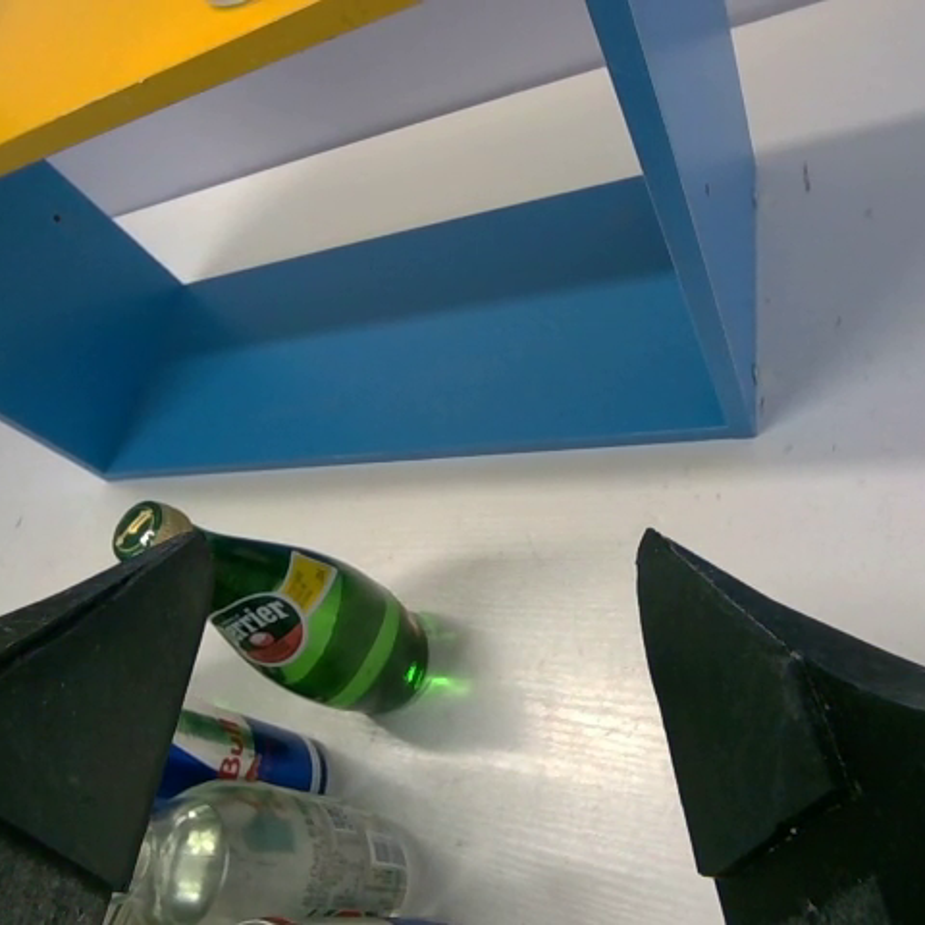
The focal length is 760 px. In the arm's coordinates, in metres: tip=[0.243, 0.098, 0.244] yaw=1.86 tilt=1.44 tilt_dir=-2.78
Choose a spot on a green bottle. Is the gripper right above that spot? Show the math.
Green bottle: at (313, 625)
Where the gripper would land: (696, 757)
Error right in the image ≈ -0.134 m
Error up in the image ≈ 0.049 m
Image right, in the arm's axes = (cos(yaw), sin(yaw)) = (cos(1.86), sin(1.86)) = (-0.285, 0.958)
Image up, in the arm's axes = (-sin(yaw), cos(yaw)) = (-0.958, -0.285)
Move = error right · image right + error up · image up = -0.134 · (-0.285, 0.958) + 0.049 · (-0.958, -0.285) = (-0.009, -0.142) m
New position = tip + move = (0.243, 0.098) + (-0.009, -0.142) = (0.234, -0.044) m
Length of the move = √((-0.009)² + (-0.142)²) = 0.142 m
Lined up (within 0.02 m)? 0.142 ≥ 0.02, so no
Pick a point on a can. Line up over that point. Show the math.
Can: at (220, 746)
Where the gripper would land: (696, 757)
Error right in the image ≈ -0.190 m
Error up in the image ≈ 0.004 m
Image right, in the arm's axes = (cos(yaw), sin(yaw)) = (cos(1.86), sin(1.86)) = (-0.285, 0.958)
Image up, in the arm's axes = (-sin(yaw), cos(yaw)) = (-0.958, -0.285)
Move = error right · image right + error up · image up = -0.190 · (-0.285, 0.958) + 0.004 · (-0.958, -0.285) = (0.050, -0.183) m
New position = tip + move = (0.243, 0.098) + (0.050, -0.183) = (0.293, -0.085) m
Length of the move = √(0.050² + (-0.183)²) = 0.190 m
Lined up before moving (within 0.02 m)? 0.190 ≥ 0.02, so no
